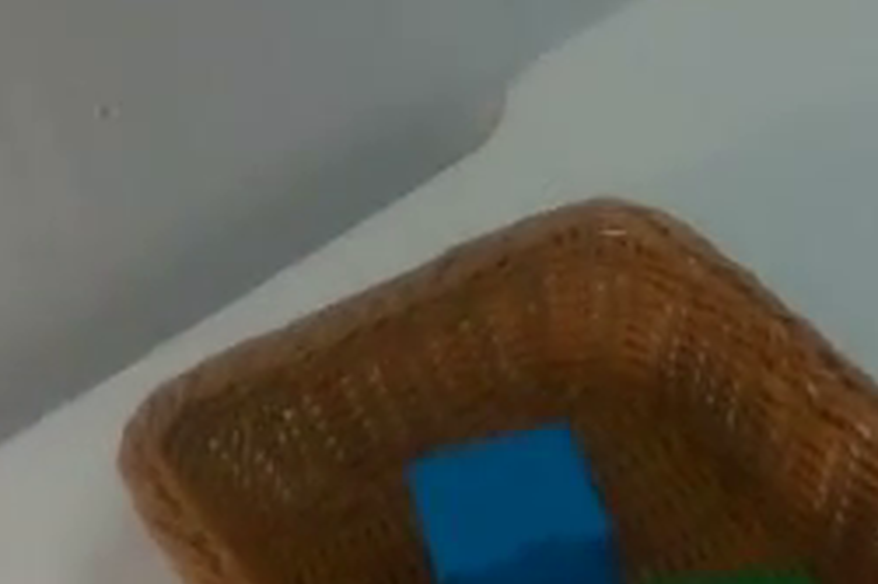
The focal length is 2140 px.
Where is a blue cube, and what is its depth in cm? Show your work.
Position in the image: (515, 522)
Endpoints: (434, 578), (609, 528)
Apparent size = sqrt((609 - 434)**2 + (578 - 528)**2) = 182 px
Real size ~ 5.0 cm
Distance = focal length * real size / apparent size = 2140 * 5.0 / 182 = 58.8 cm
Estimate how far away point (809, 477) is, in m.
0.651
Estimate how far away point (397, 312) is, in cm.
68.1
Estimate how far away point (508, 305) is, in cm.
70.1
